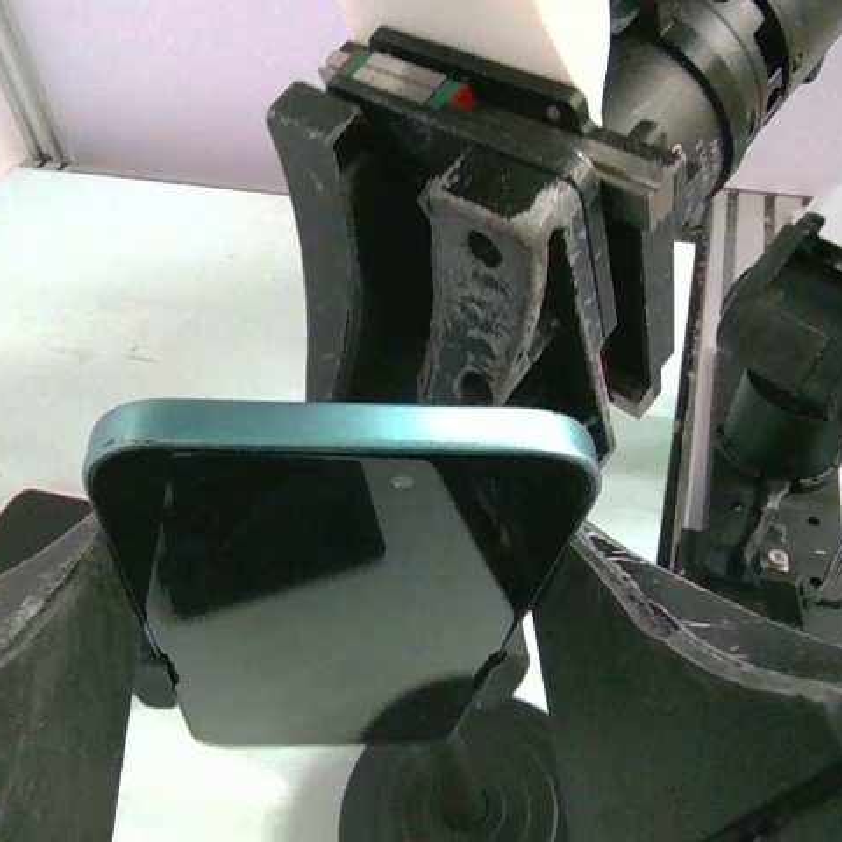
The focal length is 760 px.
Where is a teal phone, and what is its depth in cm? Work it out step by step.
Location: (341, 534)
Endpoints: (119, 570), (545, 580)
Size in pixels = sqrt((545 - 119)**2 + (580 - 570)**2) = 426 px
Physical size ~ 6.5 cm
Distance from the camera = focal length * physical size / size in pixels = 760 * 6.5 / 426 = 11.6 cm
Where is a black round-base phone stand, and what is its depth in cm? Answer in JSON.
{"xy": [460, 788], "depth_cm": 31.4}
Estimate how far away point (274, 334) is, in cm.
58.5
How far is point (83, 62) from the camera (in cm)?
79.2
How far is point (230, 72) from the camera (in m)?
0.743
